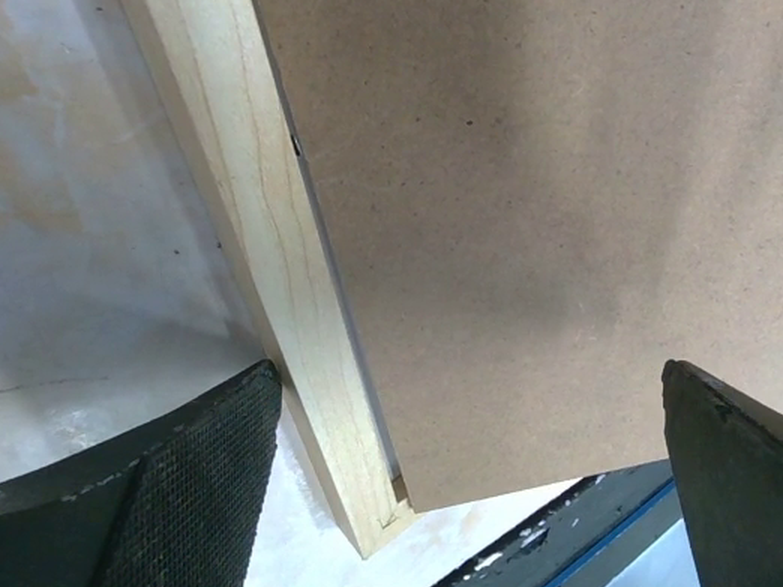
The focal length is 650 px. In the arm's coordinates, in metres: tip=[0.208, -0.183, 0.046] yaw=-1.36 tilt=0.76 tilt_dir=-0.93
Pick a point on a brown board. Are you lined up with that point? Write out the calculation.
Brown board: pixel (543, 132)
Spot straight below the gripper: (416, 336)
Offset right in the picture ≈ 0.032 m
Offset up in the picture ≈ 0.047 m
Picture right, in the arm's axes = (cos(yaw), sin(yaw)) = (cos(-1.36), sin(-1.36)) = (0.209, -0.978)
Picture up, in the arm's axes = (-sin(yaw), cos(yaw)) = (0.978, 0.209)
Move = offset right × picture right + offset up × picture up = 0.032 × (0.209, -0.978) + 0.047 × (0.978, 0.209) = (0.053, -0.021) m
New position = tip + move = (0.208, -0.183) + (0.053, -0.021) = (0.261, -0.204) m
Distance to move = √(0.053² + (-0.021)²) = 0.057 m
Lined up (within 0.02 m)? 0.057 ≥ 0.02, so no
